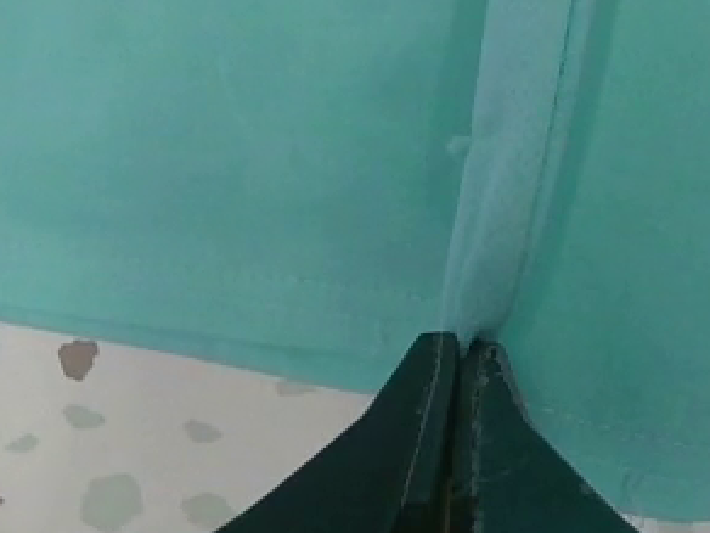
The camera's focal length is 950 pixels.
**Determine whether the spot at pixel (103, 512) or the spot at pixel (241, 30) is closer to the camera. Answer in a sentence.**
The spot at pixel (241, 30) is closer.

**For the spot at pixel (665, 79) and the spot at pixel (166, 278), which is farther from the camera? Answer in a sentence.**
The spot at pixel (166, 278) is more distant.

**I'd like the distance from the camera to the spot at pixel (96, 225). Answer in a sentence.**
Its depth is about 8.4 inches.

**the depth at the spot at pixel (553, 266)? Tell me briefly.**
Depth: 7.2 inches.

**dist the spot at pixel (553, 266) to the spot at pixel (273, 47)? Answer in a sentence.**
The distance is about 2.8 inches.

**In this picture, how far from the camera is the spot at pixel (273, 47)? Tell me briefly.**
Looks like 7.5 inches.

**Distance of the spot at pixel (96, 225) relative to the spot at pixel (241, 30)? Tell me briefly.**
Roughly 2.1 inches.

